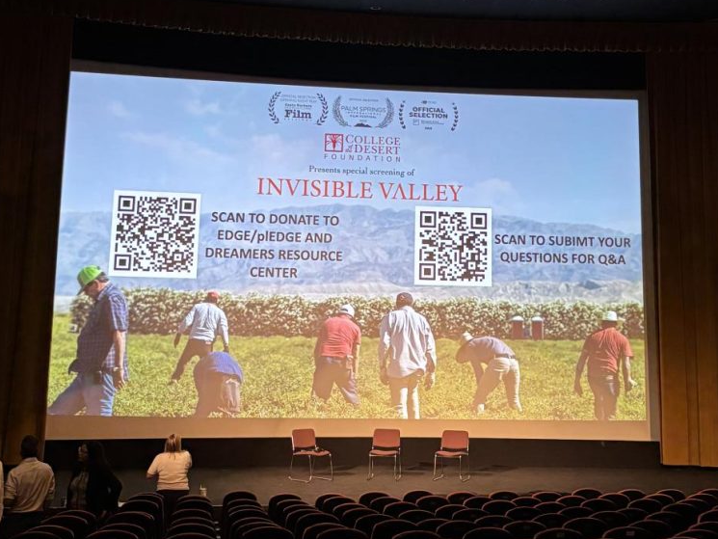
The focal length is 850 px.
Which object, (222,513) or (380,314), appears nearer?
(222,513)

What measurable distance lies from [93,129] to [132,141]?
1.86ft

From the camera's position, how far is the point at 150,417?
11684 mm

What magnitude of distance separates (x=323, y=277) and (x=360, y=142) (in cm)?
206

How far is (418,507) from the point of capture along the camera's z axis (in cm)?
775

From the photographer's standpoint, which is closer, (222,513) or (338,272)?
(222,513)

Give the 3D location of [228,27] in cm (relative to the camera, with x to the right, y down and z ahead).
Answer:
(-183, -340, 1239)

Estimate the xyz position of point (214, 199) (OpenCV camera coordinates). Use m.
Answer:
(-2.01, -0.97, 12.14)

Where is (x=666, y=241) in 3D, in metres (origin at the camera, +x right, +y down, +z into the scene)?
(4.64, -0.42, 12.73)

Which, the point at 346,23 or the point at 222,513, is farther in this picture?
the point at 346,23

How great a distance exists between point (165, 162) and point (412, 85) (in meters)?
3.83

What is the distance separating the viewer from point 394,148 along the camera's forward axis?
12.5m

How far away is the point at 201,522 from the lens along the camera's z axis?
237 inches

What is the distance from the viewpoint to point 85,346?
38.9ft

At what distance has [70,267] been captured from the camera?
12.0m

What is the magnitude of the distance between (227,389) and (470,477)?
12.0 ft

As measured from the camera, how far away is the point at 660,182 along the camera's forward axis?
12832 mm

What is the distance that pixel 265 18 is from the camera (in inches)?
490

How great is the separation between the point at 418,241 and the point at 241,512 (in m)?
6.38

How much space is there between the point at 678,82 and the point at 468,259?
4361mm

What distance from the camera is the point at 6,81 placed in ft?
39.5
